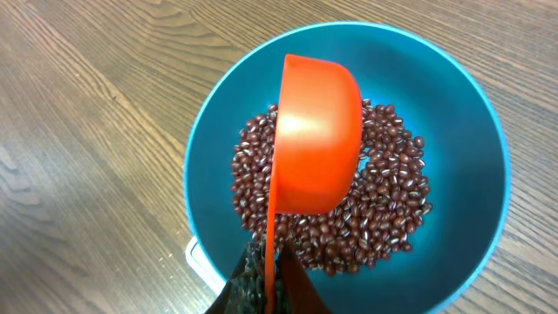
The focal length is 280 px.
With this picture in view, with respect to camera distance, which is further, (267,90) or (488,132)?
(267,90)

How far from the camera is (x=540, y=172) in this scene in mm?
207

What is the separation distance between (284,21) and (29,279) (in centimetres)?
40.0

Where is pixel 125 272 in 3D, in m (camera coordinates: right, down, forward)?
(-0.152, 0.117, 0.281)

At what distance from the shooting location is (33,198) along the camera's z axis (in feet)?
1.113

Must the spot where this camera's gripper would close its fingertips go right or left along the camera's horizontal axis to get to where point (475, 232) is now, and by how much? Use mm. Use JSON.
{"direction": "right", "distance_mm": 96}

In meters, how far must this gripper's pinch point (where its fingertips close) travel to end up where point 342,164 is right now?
0.039

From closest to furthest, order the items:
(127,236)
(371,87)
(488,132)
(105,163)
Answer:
1. (488,132)
2. (371,87)
3. (127,236)
4. (105,163)

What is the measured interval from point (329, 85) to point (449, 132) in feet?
0.346

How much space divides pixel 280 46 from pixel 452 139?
117 mm

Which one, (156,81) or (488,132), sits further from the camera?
(156,81)

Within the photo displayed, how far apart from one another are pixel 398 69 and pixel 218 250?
0.153 meters

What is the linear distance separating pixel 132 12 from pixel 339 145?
15.36 inches

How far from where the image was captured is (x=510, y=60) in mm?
231

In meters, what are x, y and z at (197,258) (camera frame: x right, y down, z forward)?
(-0.069, 0.090, 0.247)

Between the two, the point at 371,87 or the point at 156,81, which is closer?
the point at 371,87

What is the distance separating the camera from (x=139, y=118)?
1.060ft

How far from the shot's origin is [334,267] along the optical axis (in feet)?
0.609

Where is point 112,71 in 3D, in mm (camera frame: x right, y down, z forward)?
(-206, -106, 353)

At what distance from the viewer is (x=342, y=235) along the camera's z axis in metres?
0.183

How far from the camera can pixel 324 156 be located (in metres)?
0.096

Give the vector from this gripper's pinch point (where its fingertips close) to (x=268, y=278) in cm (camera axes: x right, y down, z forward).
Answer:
(-0.2, -0.4, -2.5)

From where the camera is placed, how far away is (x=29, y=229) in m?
0.330

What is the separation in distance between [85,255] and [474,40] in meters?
0.432

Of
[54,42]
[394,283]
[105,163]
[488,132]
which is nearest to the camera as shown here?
[488,132]

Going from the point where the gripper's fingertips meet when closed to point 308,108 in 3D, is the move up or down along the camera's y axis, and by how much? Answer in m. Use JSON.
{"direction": "up", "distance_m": 0.051}

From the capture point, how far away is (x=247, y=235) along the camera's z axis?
188 millimetres
